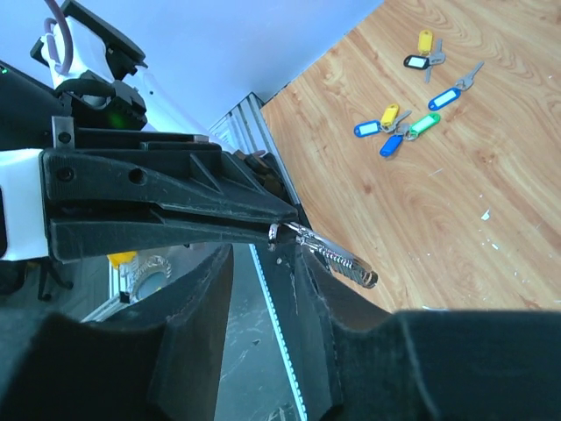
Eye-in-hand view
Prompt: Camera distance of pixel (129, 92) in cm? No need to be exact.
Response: 31

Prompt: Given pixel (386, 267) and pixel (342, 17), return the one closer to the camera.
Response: pixel (386, 267)

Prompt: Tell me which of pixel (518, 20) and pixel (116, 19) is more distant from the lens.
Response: pixel (116, 19)

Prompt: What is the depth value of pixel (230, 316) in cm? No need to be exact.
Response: 63

